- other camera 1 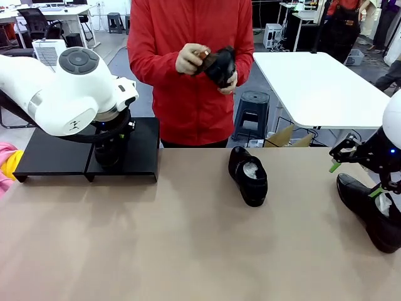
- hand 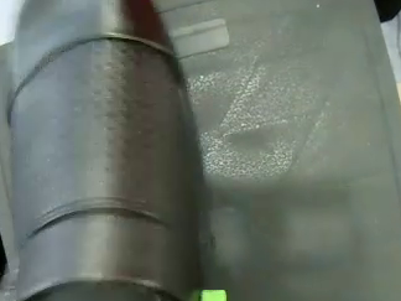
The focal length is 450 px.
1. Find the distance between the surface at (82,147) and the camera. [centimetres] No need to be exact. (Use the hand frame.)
15 centimeters.
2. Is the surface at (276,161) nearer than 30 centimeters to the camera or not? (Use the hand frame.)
Yes.
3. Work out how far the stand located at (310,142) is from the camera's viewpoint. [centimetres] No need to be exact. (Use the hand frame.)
21 centimeters.
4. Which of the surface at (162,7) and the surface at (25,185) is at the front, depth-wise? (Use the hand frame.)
The surface at (25,185).
